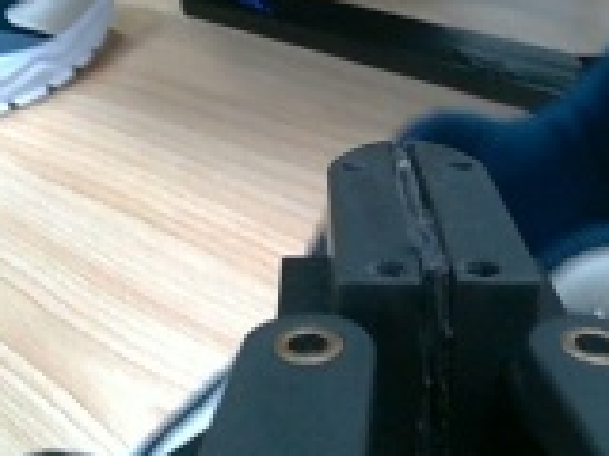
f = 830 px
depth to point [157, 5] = 45.4cm
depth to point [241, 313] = 26.7cm
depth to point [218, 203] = 31.2cm
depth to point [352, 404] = 6.3cm
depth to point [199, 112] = 36.4cm
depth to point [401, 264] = 7.9cm
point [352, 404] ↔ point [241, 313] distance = 20.6cm
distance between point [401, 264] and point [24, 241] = 26.2cm
